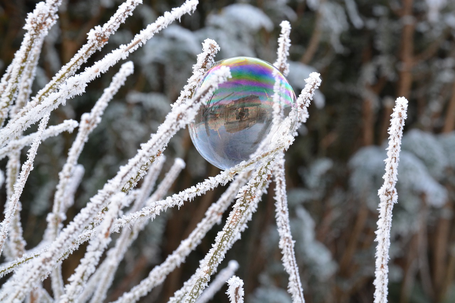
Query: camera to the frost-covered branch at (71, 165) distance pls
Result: Around 329 millimeters
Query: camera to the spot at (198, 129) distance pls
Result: Around 355 millimeters
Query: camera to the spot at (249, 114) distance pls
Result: Around 344 millimeters
